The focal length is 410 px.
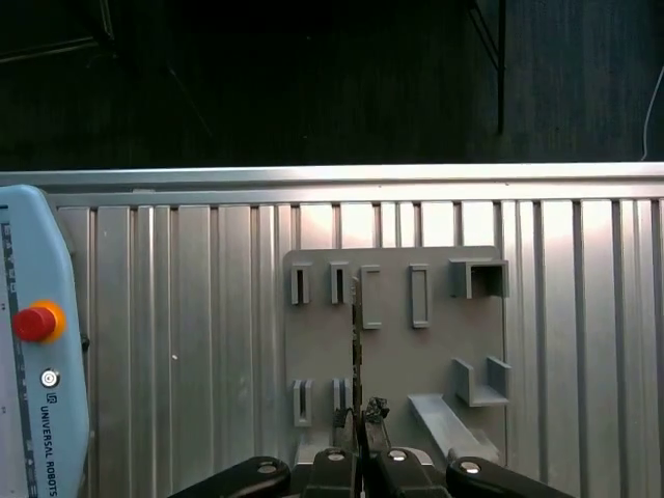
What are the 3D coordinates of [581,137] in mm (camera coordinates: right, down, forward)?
(782, -365, 1269)

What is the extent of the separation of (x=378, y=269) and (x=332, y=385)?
0.119 m

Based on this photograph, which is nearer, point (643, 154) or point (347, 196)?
point (347, 196)

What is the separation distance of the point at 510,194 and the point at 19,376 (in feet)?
1.593

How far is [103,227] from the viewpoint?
0.398m

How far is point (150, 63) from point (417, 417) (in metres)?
1.309

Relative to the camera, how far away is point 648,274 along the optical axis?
0.403 m

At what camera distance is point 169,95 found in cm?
124.5

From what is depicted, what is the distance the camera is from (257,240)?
401 millimetres

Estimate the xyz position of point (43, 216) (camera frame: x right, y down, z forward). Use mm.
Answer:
(-253, -34, 358)

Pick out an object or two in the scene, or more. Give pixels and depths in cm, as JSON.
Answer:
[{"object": "pale blue teach pendant", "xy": [37, 362], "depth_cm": 35.7}, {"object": "grey holder plate", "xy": [398, 358], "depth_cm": 39.2}]

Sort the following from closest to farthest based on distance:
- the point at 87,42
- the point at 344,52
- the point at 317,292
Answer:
1. the point at 317,292
2. the point at 87,42
3. the point at 344,52

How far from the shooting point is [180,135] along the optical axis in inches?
48.88

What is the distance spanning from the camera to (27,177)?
15.56 inches

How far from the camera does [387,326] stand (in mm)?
392

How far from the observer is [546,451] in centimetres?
39.8

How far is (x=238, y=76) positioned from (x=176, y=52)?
204mm
